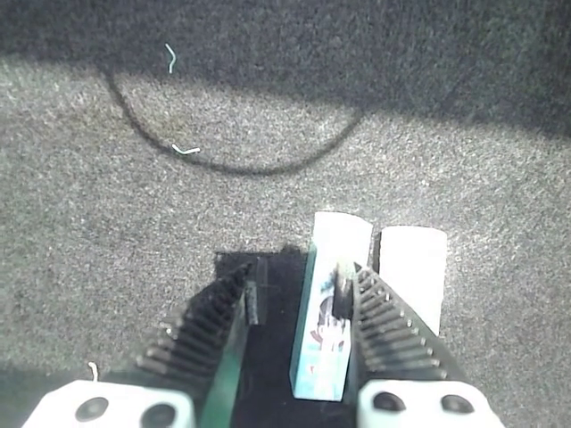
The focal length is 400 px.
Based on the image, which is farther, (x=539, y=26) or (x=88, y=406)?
(x=539, y=26)

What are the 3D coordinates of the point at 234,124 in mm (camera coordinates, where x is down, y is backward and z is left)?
(-29, -127, 19)

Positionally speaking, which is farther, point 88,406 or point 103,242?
point 103,242

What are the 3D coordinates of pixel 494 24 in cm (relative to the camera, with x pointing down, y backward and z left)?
(-5.8, -12.3, -6.1)

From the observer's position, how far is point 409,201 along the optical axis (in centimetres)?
13.2

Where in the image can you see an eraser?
(329, 304)

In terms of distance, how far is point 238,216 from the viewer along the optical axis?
0.133 m

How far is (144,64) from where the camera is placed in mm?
124

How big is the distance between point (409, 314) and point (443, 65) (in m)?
0.077

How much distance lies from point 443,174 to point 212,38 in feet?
0.276

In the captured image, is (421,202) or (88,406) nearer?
(88,406)

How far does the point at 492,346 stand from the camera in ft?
0.467

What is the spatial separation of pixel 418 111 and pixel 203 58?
0.226ft

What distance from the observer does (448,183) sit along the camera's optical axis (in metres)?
0.132

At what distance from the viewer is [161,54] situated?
124mm

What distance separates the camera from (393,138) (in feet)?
0.422

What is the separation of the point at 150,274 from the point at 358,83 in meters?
0.092

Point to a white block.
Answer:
[410,262]

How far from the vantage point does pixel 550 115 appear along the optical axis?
128 mm
